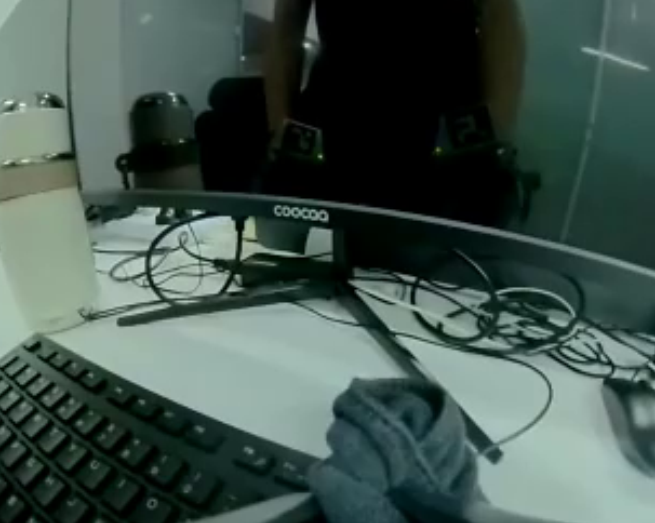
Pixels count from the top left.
(1) Report the depth value at the crumpled grey cloth.
Solution: Somewhere near 8.9 centimeters.
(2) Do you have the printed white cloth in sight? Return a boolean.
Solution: false
